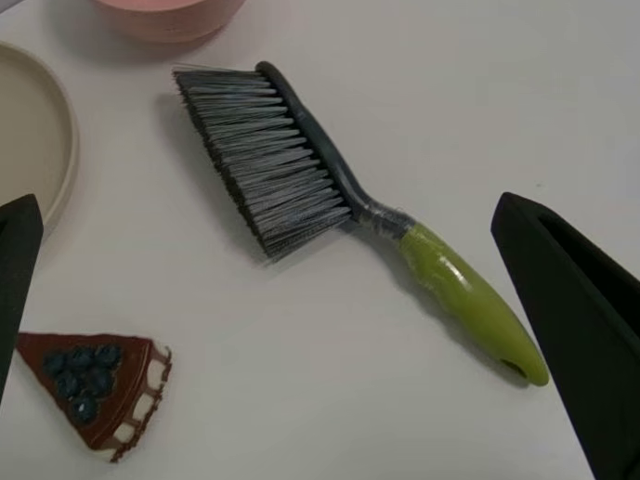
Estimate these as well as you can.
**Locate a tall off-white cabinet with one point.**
The camera can't see the tall off-white cabinet from here.

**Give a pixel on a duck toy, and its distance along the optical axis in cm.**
I don't see a duck toy.

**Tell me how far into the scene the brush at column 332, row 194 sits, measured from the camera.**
Looks like 38.6 cm.

